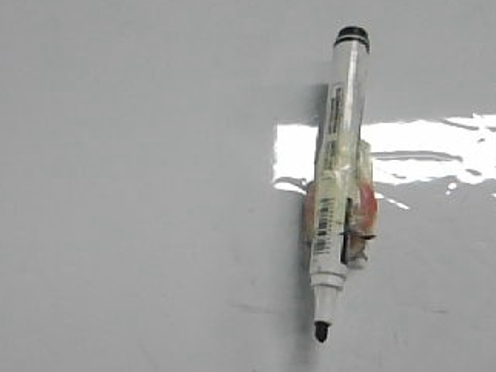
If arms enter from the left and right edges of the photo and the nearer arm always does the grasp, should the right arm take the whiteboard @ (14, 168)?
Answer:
no
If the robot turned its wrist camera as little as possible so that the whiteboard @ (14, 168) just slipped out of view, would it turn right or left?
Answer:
right
